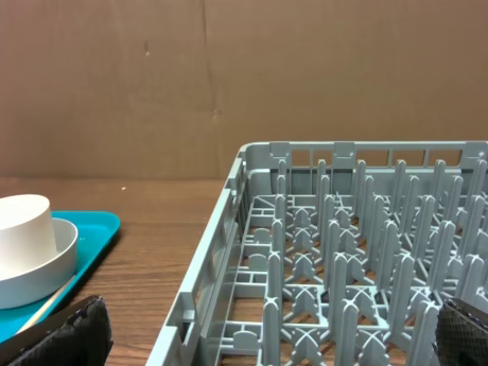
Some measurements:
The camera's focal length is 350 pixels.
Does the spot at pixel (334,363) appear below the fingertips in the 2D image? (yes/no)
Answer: yes
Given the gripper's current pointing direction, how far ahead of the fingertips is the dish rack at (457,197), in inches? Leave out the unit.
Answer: 12.1
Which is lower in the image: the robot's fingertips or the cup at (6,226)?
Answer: the robot's fingertips
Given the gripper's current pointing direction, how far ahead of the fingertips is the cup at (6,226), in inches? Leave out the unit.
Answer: 8.3
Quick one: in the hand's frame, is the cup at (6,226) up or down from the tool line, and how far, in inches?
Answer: 3.8 down
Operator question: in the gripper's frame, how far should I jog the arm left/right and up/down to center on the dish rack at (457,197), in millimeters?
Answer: 226 right, 112 down
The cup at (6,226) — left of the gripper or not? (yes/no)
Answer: yes
